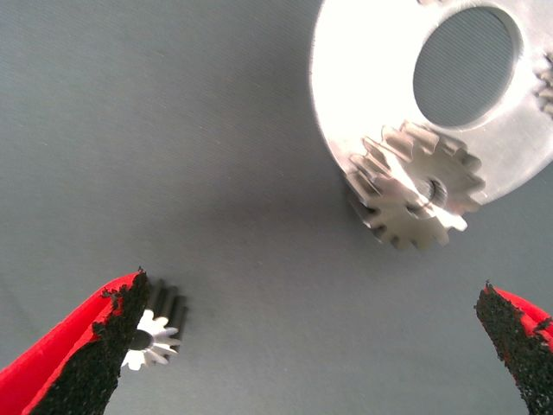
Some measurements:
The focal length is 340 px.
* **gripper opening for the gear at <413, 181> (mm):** 54
